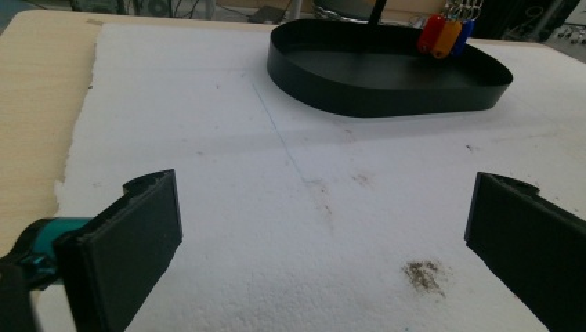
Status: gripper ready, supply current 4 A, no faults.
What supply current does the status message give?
The supply current is 4 A.

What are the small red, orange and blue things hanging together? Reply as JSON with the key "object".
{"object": "key tags"}

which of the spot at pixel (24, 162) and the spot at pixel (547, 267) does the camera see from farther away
the spot at pixel (24, 162)

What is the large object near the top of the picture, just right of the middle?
A black oval tray

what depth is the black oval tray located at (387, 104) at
11.1 in

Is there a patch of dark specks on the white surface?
Yes, there is a patch of dark specks on the white surface.

